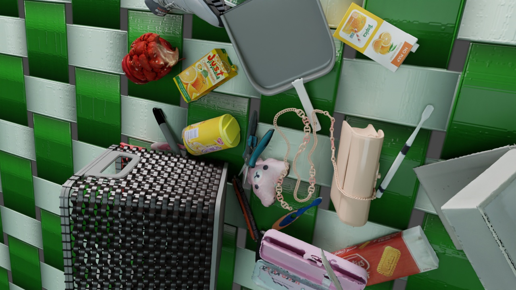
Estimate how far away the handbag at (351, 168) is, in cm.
62.8
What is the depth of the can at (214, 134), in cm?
75.2
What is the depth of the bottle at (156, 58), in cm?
75.6
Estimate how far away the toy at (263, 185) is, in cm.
73.6
